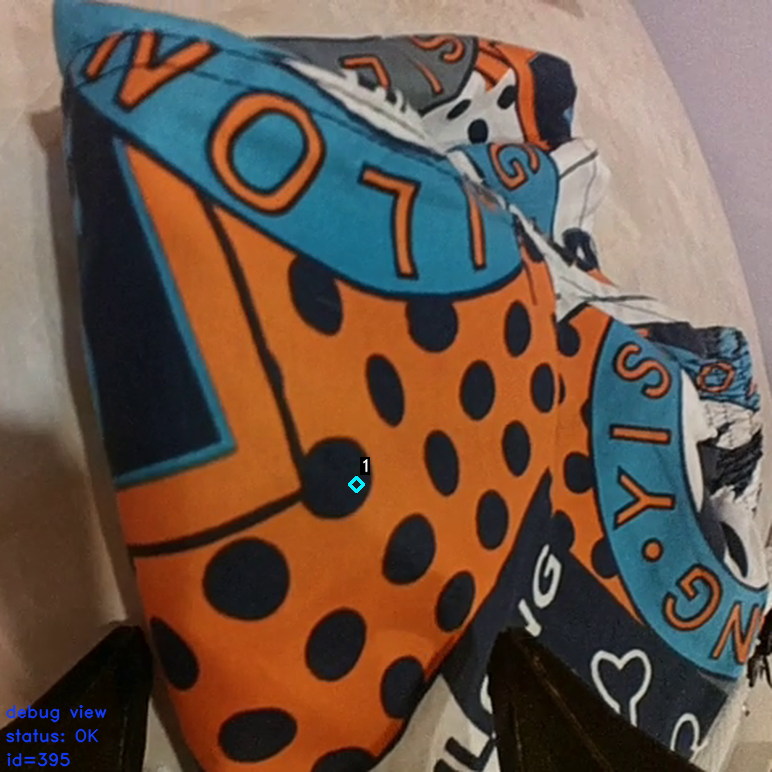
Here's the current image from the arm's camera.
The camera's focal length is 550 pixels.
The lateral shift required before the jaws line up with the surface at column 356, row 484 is 0.6 centimetres to the right.
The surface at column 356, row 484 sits 8.2 centimetres from the camera.
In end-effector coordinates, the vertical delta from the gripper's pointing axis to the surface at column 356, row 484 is 3.7 centimetres up.
